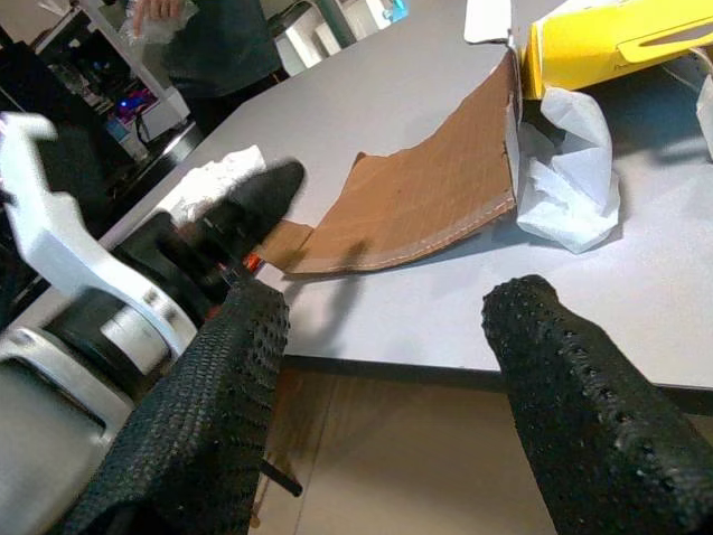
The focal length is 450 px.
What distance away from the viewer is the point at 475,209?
0.221m

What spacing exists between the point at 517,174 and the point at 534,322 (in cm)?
14.4

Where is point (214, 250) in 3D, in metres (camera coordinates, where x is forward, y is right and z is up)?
(0.203, -0.064, 0.008)

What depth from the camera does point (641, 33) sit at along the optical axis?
0.559 ft

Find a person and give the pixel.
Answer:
[212,38]

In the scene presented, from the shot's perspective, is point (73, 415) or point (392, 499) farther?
point (392, 499)

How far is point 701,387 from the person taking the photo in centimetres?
12.8

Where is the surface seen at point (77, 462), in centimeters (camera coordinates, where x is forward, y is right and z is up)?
(14.8, -9.2, -6.4)

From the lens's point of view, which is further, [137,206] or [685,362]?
[137,206]

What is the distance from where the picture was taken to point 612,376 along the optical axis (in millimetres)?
64

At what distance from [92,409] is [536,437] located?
0.147 m

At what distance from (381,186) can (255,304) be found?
0.255m

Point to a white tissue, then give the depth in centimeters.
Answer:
[563,167], 19.9 centimeters

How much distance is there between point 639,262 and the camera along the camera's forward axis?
169 millimetres

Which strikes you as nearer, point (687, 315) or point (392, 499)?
point (687, 315)

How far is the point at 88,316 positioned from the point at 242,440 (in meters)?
0.127

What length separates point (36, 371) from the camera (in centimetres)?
15.2

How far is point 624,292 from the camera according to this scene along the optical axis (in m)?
0.164

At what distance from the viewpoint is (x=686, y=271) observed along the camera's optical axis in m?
0.156
